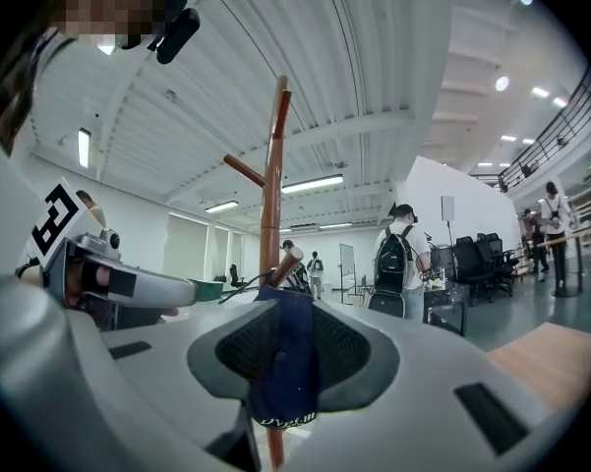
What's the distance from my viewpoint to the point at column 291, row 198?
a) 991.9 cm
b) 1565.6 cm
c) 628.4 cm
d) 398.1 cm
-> d
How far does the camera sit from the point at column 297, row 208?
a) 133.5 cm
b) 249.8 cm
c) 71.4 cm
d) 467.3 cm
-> d
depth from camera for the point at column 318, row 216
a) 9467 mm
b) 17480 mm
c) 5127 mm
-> c
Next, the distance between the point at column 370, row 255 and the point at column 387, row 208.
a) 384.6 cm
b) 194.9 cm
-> b
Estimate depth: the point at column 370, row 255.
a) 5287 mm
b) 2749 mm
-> a
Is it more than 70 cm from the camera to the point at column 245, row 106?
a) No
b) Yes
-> b
